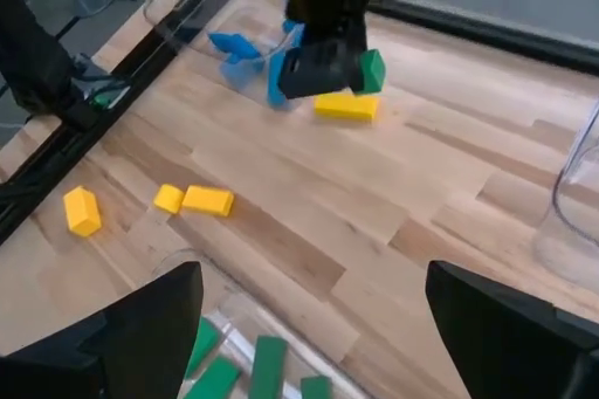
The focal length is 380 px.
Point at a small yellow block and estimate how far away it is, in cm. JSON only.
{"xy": [80, 199], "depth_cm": 52.7}
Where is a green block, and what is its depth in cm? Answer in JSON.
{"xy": [264, 396], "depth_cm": 36.2}
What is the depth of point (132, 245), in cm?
50.3
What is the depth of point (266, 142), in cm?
50.4
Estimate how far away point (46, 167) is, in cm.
59.5
